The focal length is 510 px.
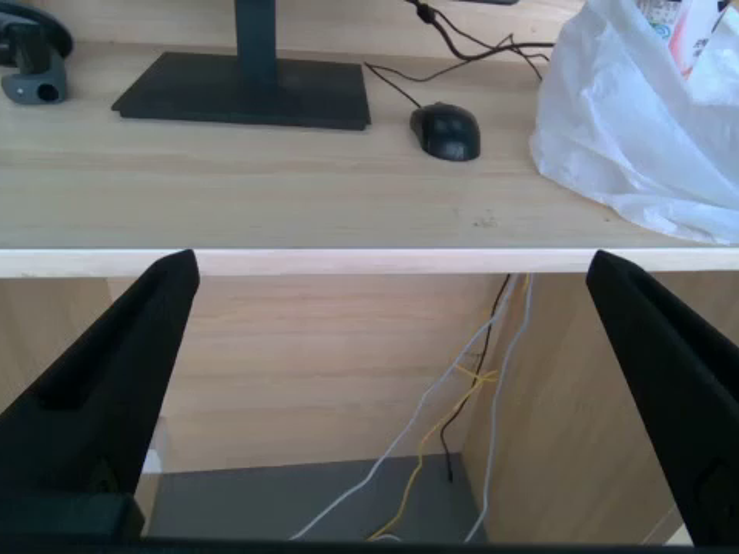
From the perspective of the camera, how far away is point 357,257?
308 millimetres

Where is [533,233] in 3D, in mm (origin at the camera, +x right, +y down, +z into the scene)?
(111, -29, 343)

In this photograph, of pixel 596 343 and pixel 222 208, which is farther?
pixel 596 343

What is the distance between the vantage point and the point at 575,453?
830mm

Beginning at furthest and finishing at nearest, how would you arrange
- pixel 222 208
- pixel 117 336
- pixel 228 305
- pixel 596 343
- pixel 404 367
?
1. pixel 404 367
2. pixel 228 305
3. pixel 596 343
4. pixel 222 208
5. pixel 117 336

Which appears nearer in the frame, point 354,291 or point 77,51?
point 77,51

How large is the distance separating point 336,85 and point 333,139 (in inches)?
5.02

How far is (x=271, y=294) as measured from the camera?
92.7cm

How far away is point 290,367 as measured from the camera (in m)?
1.044

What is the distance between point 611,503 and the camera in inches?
29.43

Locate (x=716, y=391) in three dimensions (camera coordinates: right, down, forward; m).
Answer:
(0.058, 0.019, 0.085)

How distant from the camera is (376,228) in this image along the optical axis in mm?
331

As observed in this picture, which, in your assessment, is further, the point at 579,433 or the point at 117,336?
the point at 579,433

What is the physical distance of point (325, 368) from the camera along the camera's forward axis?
41.80 inches

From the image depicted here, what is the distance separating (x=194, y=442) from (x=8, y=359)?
2.155 ft

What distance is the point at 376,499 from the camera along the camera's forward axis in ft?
3.863

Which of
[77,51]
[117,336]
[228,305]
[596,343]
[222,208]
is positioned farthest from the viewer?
[228,305]

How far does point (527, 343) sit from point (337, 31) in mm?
637

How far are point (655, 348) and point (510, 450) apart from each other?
1024 mm

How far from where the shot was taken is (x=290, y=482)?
118.8 cm

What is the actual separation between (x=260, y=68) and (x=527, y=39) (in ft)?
1.427

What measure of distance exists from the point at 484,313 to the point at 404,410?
0.320 m

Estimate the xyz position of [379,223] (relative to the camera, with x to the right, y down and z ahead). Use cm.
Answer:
(0.7, -3.5, 33.5)
